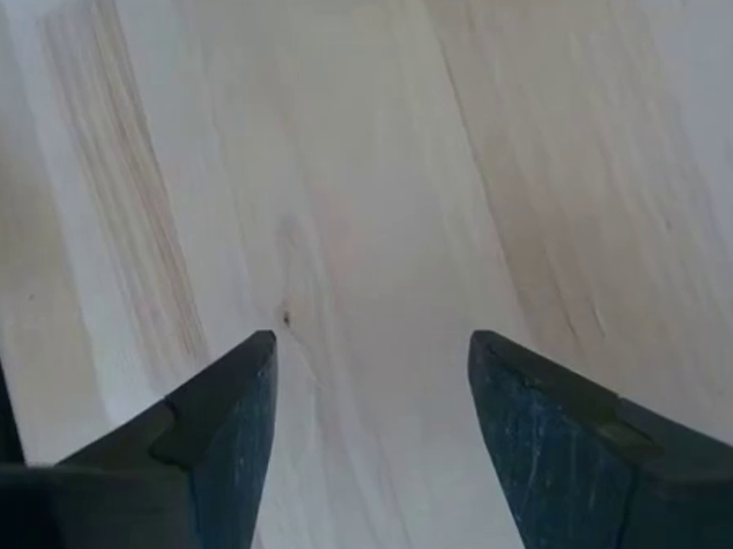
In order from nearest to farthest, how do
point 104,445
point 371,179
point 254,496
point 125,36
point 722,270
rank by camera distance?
point 104,445, point 254,496, point 722,270, point 371,179, point 125,36

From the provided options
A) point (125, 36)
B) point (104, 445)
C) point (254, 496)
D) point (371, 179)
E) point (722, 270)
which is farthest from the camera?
point (125, 36)

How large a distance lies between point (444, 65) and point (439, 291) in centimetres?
6.0

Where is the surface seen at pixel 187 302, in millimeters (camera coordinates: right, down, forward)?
(-58, 9, 166)

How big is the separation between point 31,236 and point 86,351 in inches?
1.91

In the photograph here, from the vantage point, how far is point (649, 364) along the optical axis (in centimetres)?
13.1

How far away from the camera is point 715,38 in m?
0.12

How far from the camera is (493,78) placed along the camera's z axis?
13.8 centimetres

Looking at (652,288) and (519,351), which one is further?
(652,288)

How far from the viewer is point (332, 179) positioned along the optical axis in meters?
0.15

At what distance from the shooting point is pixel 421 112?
5.63 inches

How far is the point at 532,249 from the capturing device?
0.449 ft

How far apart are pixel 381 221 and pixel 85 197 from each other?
0.352 feet

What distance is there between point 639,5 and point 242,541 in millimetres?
143

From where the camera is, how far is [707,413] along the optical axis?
128mm

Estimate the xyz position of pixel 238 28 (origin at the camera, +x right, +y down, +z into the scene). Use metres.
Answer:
(-0.039, -0.075, 0.157)

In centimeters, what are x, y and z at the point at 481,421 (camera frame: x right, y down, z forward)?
(2.1, 2.8, 10.1)

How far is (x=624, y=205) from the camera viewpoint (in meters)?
0.13

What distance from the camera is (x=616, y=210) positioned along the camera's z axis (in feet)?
0.43

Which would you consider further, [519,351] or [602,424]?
[519,351]

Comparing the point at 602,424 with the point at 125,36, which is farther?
the point at 125,36

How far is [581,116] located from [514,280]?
1.70 inches

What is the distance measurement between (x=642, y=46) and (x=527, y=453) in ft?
0.33
